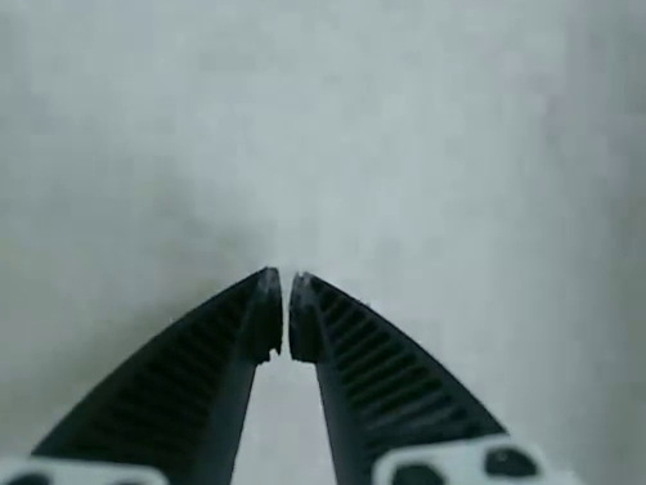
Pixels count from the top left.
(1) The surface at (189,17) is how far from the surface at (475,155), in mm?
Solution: 84
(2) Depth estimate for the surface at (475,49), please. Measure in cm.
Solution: 16.0
